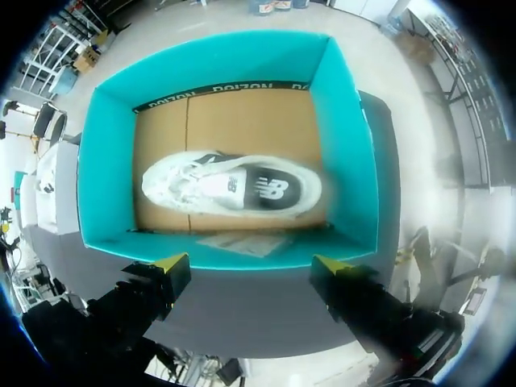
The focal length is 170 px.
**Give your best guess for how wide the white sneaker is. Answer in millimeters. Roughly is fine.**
73 mm

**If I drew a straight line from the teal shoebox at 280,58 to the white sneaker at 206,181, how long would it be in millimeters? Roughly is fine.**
222 mm

